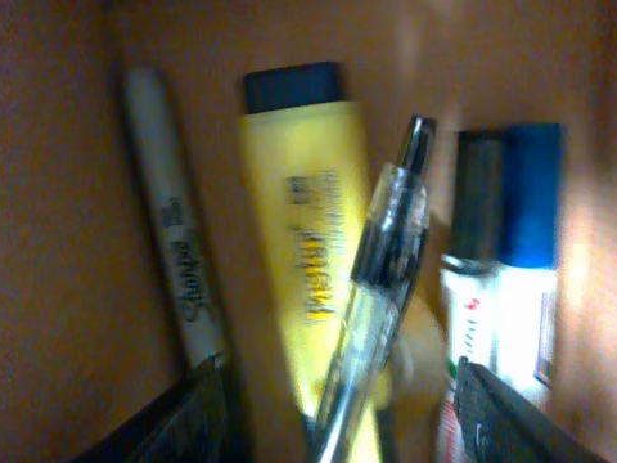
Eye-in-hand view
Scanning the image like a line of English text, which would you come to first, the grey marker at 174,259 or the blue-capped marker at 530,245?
The grey marker.
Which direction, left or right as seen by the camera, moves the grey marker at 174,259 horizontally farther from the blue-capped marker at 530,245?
Left.
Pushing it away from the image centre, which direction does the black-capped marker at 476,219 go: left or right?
Right.
